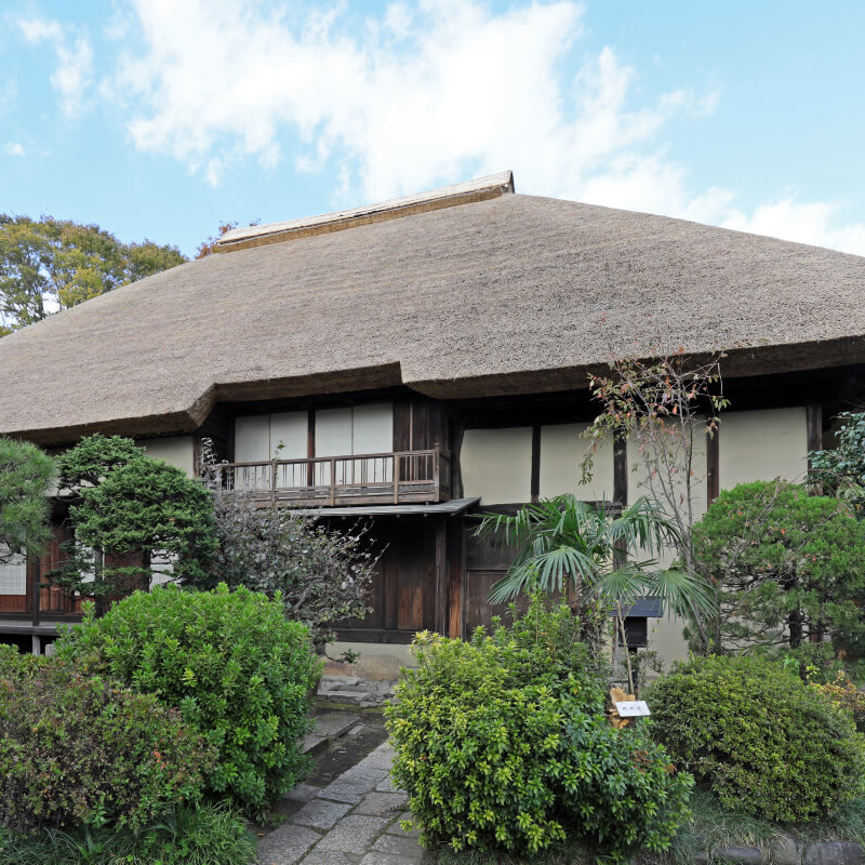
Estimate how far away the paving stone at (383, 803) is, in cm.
416.4
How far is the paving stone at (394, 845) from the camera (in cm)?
358.4
